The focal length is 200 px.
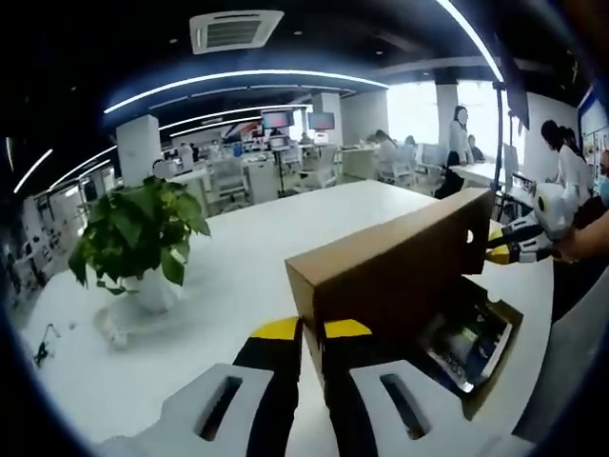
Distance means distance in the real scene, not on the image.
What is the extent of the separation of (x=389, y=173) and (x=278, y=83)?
3.81 metres

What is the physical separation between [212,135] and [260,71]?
3.19m

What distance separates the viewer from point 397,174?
3025 millimetres

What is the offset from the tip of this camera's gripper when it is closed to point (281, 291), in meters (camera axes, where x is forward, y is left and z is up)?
(0.304, 0.066, -0.095)

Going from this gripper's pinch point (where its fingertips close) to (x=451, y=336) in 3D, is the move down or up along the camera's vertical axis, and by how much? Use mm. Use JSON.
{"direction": "down", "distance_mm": 102}

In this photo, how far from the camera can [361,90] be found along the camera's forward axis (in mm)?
5189

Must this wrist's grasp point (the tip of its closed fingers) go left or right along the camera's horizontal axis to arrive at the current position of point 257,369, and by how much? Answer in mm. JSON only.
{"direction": "left", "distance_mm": 18}

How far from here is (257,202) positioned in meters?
3.06

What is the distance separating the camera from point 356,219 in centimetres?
73.7

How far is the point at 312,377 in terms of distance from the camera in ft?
0.80

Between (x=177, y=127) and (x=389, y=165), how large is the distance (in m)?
6.20

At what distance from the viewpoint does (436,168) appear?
9.983 ft

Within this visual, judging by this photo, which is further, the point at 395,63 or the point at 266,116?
the point at 395,63

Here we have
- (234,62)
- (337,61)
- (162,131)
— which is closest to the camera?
(234,62)

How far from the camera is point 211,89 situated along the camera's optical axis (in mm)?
3518

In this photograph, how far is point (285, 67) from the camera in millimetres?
3353

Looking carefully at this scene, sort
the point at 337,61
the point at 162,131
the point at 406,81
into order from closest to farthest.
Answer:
1. the point at 337,61
2. the point at 406,81
3. the point at 162,131

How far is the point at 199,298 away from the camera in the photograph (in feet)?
1.34

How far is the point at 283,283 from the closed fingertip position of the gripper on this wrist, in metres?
0.35

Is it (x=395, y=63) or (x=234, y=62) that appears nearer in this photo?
(x=234, y=62)

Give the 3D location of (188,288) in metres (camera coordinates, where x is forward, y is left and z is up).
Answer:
(0.439, 0.323, -0.161)

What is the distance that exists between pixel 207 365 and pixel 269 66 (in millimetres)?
4693

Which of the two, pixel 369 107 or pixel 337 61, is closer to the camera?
pixel 337 61

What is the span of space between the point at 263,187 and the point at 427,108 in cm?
447.3

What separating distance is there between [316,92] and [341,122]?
4.498 ft

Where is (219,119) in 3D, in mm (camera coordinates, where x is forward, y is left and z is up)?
(5334, 2992, 3466)

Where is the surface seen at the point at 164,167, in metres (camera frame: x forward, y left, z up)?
(1.809, 1.730, 0.697)
